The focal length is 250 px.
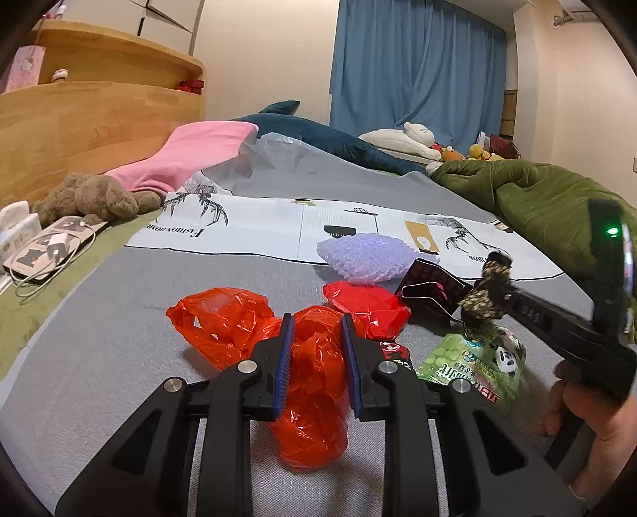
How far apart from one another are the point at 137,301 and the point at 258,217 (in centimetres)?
26.3

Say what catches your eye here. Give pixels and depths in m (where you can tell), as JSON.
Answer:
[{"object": "red wrapper", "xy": [366, 302], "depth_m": 0.215}, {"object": "wooden headboard", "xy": [80, 123]}, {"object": "brown plush", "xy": [92, 199]}, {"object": "crumpled orange-red plastic bag", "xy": [311, 382], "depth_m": 0.099}, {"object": "dark red-black box", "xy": [432, 286], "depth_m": 0.225}, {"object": "grey bed sheet", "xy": [100, 358]}]

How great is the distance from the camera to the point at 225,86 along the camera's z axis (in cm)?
98.3

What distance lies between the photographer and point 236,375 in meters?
0.07

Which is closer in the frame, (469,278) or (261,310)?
(261,310)

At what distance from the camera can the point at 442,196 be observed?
0.82m

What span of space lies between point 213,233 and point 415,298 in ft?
1.02

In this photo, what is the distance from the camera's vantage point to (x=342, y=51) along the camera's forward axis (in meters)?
1.37

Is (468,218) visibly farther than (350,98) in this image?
No

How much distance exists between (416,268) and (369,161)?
971 millimetres

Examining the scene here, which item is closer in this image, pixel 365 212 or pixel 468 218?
pixel 365 212

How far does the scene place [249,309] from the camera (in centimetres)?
13.9

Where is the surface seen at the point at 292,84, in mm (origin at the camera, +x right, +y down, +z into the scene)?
(-138, -894, 1011)

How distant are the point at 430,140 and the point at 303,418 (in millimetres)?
1550

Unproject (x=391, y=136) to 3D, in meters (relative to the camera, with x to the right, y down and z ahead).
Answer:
(0.441, -0.751, 1.319)

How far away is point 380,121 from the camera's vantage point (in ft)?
5.47

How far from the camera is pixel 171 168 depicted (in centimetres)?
47.4

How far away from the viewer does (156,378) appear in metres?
0.14
